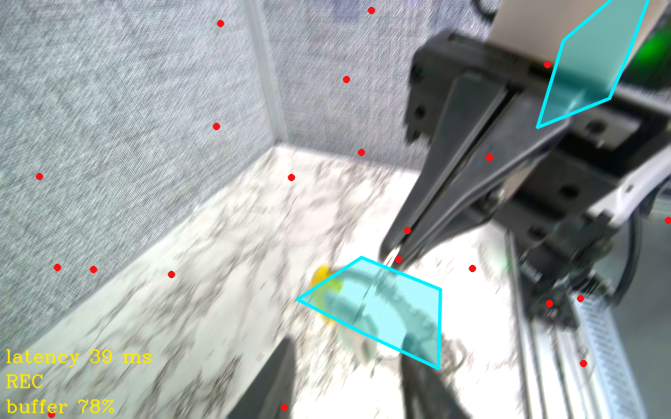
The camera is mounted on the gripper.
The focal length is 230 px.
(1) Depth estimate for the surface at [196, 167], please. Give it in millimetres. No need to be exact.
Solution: 611 mm
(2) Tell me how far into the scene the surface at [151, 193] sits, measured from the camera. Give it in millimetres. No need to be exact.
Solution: 524 mm
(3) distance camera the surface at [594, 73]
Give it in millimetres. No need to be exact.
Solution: 91 mm
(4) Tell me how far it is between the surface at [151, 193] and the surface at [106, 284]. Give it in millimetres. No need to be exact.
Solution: 186 mm
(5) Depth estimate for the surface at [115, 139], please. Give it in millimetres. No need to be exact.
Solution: 449 mm
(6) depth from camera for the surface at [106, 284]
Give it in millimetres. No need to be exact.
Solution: 461 mm
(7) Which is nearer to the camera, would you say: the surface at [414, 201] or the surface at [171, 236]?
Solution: the surface at [414, 201]
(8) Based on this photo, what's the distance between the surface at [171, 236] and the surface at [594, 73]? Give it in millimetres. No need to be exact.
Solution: 659 mm
